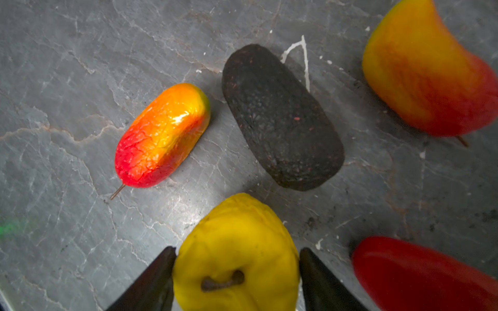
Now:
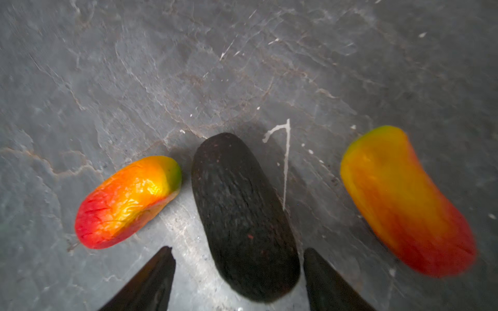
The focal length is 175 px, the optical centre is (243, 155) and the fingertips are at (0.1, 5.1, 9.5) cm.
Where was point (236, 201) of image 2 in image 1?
[277, 92]
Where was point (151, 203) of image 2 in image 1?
[188, 125]
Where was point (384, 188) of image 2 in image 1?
[414, 55]
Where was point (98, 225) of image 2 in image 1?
[140, 156]
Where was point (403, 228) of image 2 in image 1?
[436, 89]
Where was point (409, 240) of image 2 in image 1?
[442, 100]
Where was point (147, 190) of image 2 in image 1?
[184, 111]
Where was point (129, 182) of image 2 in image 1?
[164, 107]
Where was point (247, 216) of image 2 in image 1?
[290, 102]
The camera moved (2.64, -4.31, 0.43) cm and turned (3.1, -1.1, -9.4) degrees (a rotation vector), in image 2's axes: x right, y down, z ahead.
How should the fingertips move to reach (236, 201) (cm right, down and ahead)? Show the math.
In image 1: (277, 92)
Lens distortion: small
Without the rotation = (277, 92) rotated by (-3.1, 1.1, 9.4) degrees = (289, 109)
Disparity in y = 109 − 201 = -92 px
Pixels from centre = 109 − 155 = -46 px
Depth = (focal length × move down − pixels from centre × move ahead) / disparity = (175 × (-4.31) − (-46) × 0.43) / (-92) = (-754.25 − (-19.78)) / (-92) = -734.47 / (-92) = 8.0 cm
Right of the camera = (x − centre x) × depth / focal length = (236 − 243) × 8.0 / 175 = -0.3 cm
Down from the camera = (y − centre y) × depth / focal length = (201 − 155) × 8.0 / 175 = 2.1 cm
From the fingertips = (right, down, depth) − fingertips = (-0.3, 2.1, 8.0) − (0.1, 5.1, 9.5) = (-0.4, -3.0, -1.5) cm
Would closing now pinch that exact spot? no
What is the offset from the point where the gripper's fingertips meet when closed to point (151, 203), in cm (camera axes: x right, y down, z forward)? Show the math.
In image 1: (188, 125)
Lens distortion: small
Without the rotation = (188, 125) rotated by (-3.1, 1.1, 9.4) degrees = (197, 127)
Disparity in y = 127 − 203 = -76 px
Pixels from centre = 127 − 155 = -28 px
Depth = (focal length × move down − pixels from centre × move ahead) / disparity = (175 × (-4.31) − (-28) × 0.43) / (-76) = (-754.25 − (-12.04)) / (-76) = -742.21 / (-76) = 9.8 cm
Right of the camera ≈ -5.2 cm
Down from the camera ≈ 2.5 cm
From the fingertips = (right, down, depth) − fingertips = (-5.2, 2.5, 9.8) − (0.1, 5.1, 9.5) = (-5.3, -2.6, 0.3) cm
Would closing now pinch that exact spot? no
